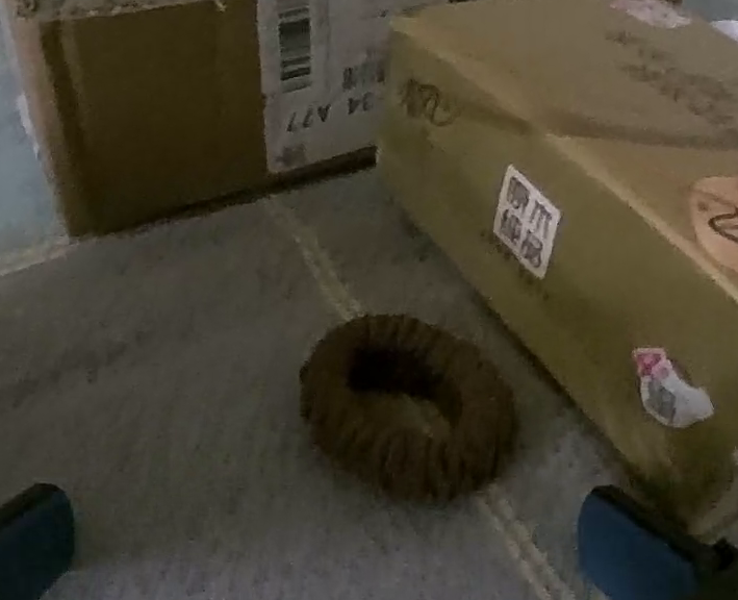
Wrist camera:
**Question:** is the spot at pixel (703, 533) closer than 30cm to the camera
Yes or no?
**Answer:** yes

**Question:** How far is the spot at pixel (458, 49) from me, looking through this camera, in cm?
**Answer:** Looks like 17.3cm.

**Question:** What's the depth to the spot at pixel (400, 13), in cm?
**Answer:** Depth: 20.2cm.

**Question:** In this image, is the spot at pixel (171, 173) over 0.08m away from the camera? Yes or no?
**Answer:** yes

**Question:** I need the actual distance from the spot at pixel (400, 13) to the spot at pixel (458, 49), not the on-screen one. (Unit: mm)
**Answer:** Around 37mm, point to point.

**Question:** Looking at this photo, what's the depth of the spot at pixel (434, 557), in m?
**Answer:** Approximately 0.147m.

